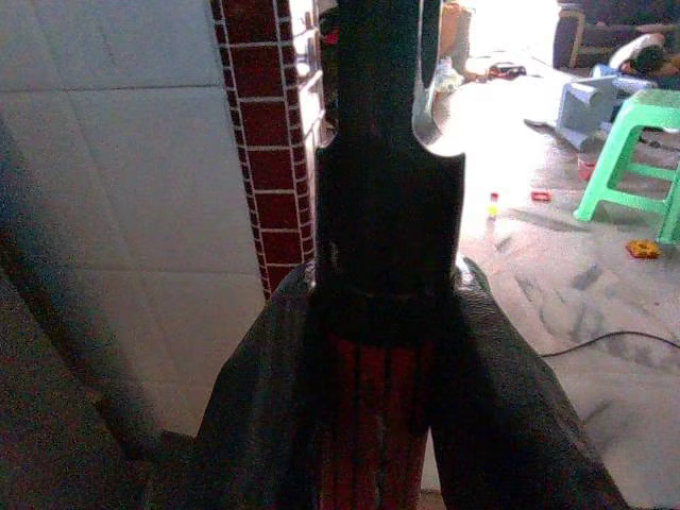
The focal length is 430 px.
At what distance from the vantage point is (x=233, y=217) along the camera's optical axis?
513 millimetres

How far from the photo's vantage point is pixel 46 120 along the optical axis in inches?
19.25

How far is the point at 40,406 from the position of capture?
1.787 feet

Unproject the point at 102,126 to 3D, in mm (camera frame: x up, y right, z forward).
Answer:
(141, -266, 480)

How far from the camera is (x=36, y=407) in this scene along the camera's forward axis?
1.764ft

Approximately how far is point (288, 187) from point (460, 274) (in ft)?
1.32

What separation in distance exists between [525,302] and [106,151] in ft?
3.48

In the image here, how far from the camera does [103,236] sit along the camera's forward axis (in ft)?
1.87

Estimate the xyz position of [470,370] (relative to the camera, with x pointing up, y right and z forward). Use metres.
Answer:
(-0.017, 0.019, 0.063)

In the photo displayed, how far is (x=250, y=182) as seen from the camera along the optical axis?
18.47 inches

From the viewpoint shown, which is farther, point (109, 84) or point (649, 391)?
point (649, 391)

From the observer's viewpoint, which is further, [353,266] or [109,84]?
[109,84]

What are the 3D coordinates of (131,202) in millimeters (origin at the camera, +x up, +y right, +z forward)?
(63, -258, 531)

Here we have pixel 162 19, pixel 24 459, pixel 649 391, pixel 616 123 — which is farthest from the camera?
pixel 616 123

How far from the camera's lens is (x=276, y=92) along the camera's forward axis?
411mm

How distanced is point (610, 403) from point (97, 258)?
1.01m

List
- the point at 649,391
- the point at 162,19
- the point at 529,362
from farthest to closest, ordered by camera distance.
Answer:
the point at 649,391 > the point at 162,19 > the point at 529,362

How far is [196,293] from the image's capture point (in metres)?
0.59

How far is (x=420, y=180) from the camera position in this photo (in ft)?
0.20

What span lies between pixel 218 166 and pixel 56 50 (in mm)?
192

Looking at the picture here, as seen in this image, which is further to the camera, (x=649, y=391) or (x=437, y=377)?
(x=649, y=391)

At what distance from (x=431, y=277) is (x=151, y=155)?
49.4 centimetres

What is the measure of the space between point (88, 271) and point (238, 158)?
31.2cm
